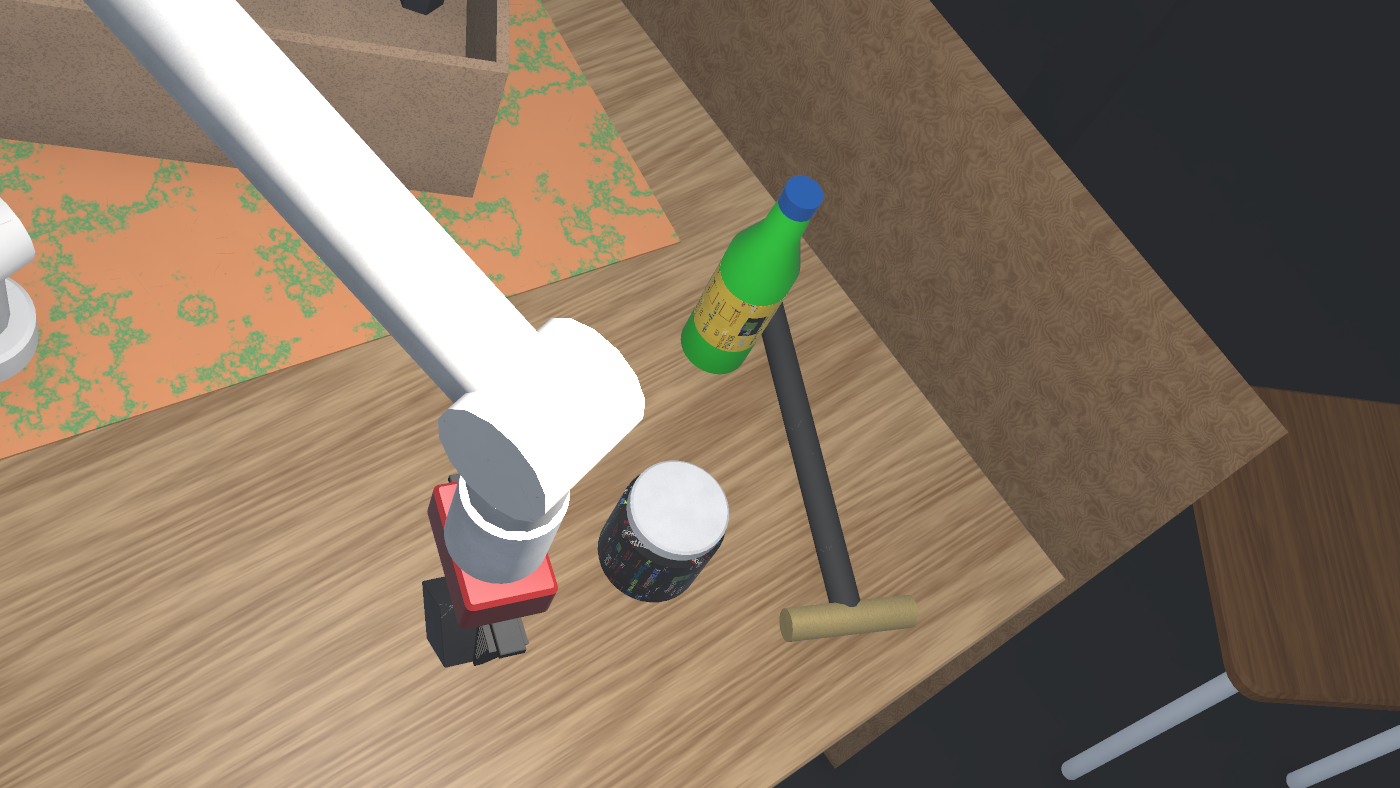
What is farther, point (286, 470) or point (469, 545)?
point (286, 470)

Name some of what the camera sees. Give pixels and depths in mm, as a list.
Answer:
- jar (663, 531): 1171 mm
- hammer (822, 515): 1303 mm

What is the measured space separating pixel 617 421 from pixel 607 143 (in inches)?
30.37

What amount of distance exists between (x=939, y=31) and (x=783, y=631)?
0.575 meters

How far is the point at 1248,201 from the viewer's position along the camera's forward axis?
2988mm

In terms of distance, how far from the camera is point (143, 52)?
688mm

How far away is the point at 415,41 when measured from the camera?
1.433 metres

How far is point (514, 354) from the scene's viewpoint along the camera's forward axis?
2.292ft

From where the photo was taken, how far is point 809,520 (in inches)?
51.64

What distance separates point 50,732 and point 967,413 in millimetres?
942

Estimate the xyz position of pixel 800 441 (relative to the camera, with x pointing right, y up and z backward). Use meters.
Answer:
(0.084, -0.040, -1.332)

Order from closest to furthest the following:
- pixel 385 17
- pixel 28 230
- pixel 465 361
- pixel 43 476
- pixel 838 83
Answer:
pixel 465 361
pixel 43 476
pixel 28 230
pixel 385 17
pixel 838 83

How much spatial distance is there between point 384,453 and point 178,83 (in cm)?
58.6

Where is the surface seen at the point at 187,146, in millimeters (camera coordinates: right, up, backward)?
(-416, 201, -1294)

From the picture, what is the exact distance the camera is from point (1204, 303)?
283.4cm

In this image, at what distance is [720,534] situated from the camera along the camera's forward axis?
3.884 feet

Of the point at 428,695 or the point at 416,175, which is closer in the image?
the point at 428,695

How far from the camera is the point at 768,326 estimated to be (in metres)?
1.379
